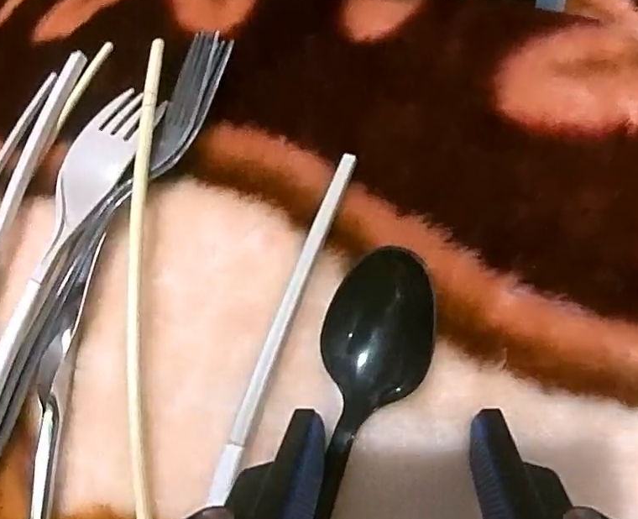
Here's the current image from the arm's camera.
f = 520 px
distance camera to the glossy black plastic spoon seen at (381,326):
11.9 cm
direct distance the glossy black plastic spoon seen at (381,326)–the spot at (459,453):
3.8 cm
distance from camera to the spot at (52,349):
14.9 cm
